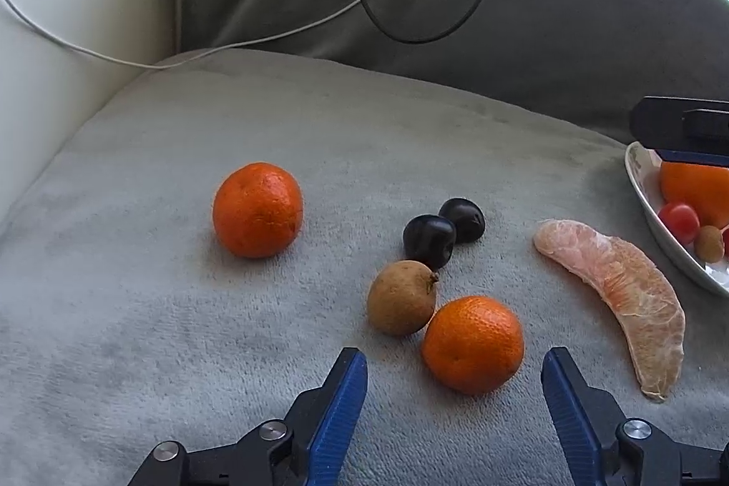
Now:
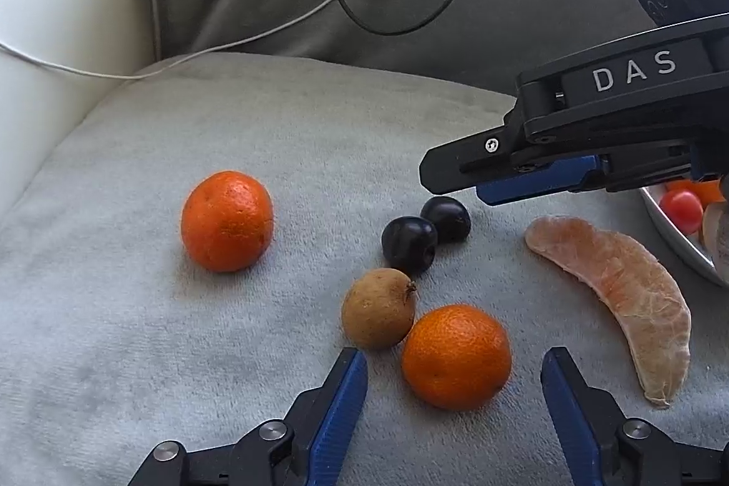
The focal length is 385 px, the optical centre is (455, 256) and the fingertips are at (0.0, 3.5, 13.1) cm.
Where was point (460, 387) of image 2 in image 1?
[478, 369]
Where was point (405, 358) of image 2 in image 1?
[427, 342]
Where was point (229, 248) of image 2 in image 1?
[262, 234]
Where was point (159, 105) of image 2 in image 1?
[181, 97]
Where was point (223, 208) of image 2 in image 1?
[259, 196]
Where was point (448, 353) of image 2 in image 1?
[469, 337]
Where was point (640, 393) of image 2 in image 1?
[637, 387]
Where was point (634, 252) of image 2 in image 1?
[634, 257]
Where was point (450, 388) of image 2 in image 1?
[468, 370]
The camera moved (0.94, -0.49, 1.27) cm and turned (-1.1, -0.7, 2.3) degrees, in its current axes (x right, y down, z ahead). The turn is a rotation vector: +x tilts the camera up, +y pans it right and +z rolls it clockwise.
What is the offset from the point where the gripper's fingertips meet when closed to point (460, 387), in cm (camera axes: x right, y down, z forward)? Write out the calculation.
Match in image 1: (478, 369)
Lens distortion: small
With the camera's turn undone = (478, 369) rotated by (1.1, 0.7, -2.3) degrees = (487, 360)
Disparity in x = 487 − 460 = 27 px
Pixels from centre = 487 − 455 = 32 px
Depth = (focal length × move right − pixels from centre × move ahead) / disparity = (385 × 0.94 − 32 × 1.27) / 27 = (361.9 − 40.64) / 27 = 321.26 / 27 = 11.9 cm
Right of the camera ≈ 0.2 cm
Down from the camera ≈ 4.2 cm
From the fingertips = (right, down, depth) − fingertips = (0.2, 4.2, 11.9) − (0.0, 3.5, 13.1) = (0.2, 0.7, -1.2) cm
Between the fingers? yes
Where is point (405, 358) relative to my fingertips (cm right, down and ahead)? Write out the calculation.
Match in image 1: (427, 342)
Lens distortion: small
With the camera's turn undone = (427, 342) rotated by (1.1, 0.7, -2.3) degrees = (435, 335)
Disparity in x = 435 − 405 = 30 px
Pixels from centre = 435 − 455 = -20 px
Depth = (focal length × move right − pixels from centre × move ahead) / disparity = (385 × 0.94 − (-20) × 1.27) / 30 = (361.9 − (-25.4)) / 30 = 387.3 / 30 = 12.9 cm
Right of the camera = (x − centre x) × depth / focal length = (405 − 455) × 12.9 / 385 = -1.7 cm
Down from the camera = (y − centre y) × depth / focal length = (358 − 256) × 12.9 / 385 = 3.4 cm
From the fingertips = (right, down, depth) − fingertips = (-1.7, 3.4, 12.9) − (0.0, 3.5, 13.1) = (-1.7, -0.1, -0.2) cm
Between the fingers? yes
